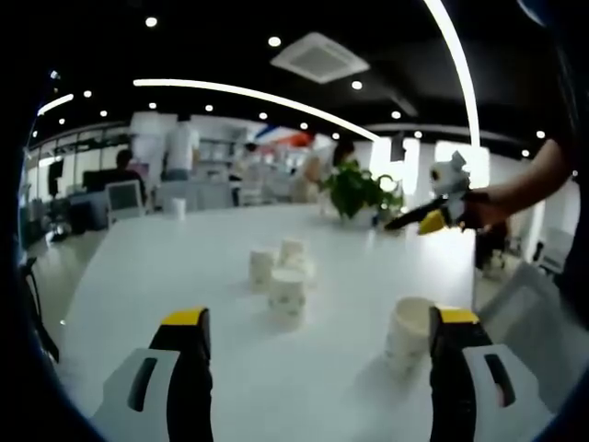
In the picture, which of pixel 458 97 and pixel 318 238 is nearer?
pixel 318 238

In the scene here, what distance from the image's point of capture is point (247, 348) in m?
0.22

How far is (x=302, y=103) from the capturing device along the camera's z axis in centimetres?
415.9

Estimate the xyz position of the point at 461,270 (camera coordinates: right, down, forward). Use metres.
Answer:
(0.488, 0.147, 0.506)

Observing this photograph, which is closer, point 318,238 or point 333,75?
point 318,238

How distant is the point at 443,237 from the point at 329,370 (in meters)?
1.01

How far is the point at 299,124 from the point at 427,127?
12.318 feet

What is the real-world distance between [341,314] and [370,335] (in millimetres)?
67

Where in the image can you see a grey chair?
(526, 304)

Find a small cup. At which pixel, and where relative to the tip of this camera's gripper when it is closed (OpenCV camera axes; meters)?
(181, 205), offset (-0.611, -0.144, 0.630)

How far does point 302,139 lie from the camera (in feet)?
18.82

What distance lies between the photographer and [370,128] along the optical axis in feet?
15.91

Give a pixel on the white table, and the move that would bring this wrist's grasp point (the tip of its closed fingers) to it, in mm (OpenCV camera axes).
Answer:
(166, 267), offset (-354, 49, 241)

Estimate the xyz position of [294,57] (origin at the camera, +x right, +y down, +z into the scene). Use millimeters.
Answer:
(-236, -2030, 1710)

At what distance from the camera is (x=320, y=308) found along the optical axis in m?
0.33

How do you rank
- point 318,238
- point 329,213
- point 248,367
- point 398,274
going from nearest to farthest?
point 248,367 < point 398,274 < point 318,238 < point 329,213

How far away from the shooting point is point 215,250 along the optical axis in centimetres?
50.7

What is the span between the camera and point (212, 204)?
1.04 metres

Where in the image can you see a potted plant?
[361,193]

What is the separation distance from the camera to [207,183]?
3.309 feet

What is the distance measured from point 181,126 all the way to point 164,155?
15.84 inches
